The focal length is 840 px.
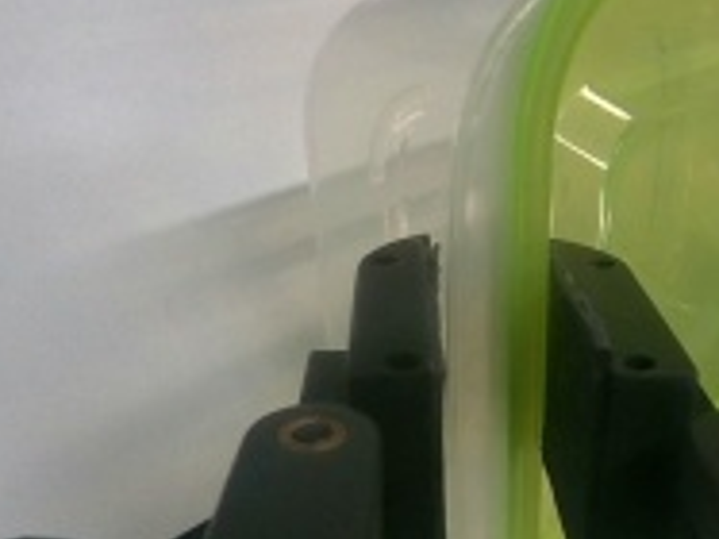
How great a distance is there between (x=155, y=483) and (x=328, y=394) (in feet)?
0.189

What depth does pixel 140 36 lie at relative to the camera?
0.525ft

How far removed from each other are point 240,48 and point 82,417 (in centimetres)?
8.1

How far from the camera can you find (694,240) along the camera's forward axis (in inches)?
7.29

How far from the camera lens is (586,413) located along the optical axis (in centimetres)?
8.5

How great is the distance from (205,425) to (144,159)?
0.048 meters

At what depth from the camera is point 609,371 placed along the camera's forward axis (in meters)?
0.080

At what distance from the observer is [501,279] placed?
0.095m

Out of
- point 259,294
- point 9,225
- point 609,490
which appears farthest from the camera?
point 259,294

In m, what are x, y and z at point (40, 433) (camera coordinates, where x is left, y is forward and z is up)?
(0.047, 0.126, -0.024)

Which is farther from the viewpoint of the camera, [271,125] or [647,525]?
[271,125]

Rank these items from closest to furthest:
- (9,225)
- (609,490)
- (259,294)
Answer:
(609,490) → (9,225) → (259,294)

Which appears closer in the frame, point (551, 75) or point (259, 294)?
point (551, 75)

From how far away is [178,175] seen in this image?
155mm

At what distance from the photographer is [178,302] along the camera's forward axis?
14.7 cm

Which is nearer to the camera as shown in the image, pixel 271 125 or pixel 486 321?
pixel 486 321

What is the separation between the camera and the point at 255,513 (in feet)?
0.214

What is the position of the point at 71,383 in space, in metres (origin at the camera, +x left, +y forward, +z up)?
(0.044, 0.131, -0.018)

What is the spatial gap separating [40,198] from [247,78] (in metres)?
0.051

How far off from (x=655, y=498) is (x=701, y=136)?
0.365 ft

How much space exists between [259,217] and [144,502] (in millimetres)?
57

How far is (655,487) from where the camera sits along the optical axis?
0.081 metres

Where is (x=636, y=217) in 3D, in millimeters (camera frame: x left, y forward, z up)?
(-58, 172, 11)
